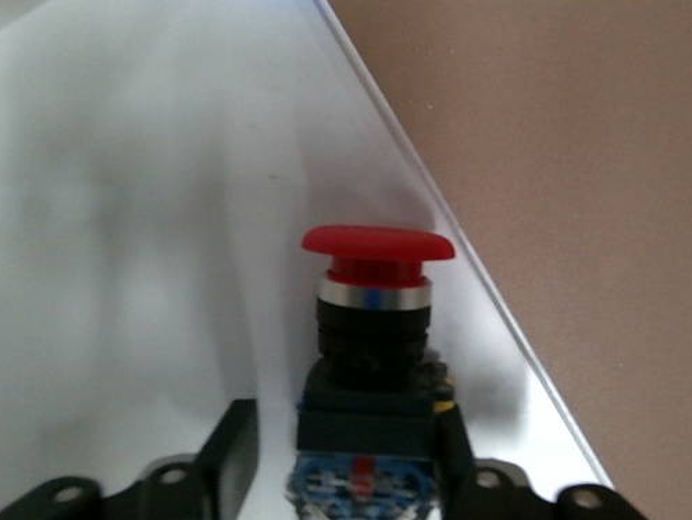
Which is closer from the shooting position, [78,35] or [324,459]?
[324,459]

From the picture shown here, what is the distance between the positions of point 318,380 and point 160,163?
80 mm

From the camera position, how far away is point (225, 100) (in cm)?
15.9

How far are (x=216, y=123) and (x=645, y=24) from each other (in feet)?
0.445

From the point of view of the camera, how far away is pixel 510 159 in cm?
16.5

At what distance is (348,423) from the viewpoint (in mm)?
135

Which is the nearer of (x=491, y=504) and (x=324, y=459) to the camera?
(x=491, y=504)

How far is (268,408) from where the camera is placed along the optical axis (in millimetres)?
167

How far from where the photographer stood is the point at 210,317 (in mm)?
166

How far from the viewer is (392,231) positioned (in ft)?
0.485

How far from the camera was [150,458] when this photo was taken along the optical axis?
6.77 inches

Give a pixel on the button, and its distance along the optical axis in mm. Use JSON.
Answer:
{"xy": [373, 345], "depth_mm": 139}

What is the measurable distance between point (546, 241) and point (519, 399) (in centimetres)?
5.0

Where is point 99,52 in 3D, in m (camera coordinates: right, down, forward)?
(-0.073, -0.062, 0.162)

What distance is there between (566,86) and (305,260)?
98 millimetres

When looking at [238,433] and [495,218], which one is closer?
[238,433]

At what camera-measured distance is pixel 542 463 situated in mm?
164

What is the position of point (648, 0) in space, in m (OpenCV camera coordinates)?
(0.094, -0.081, 0.157)
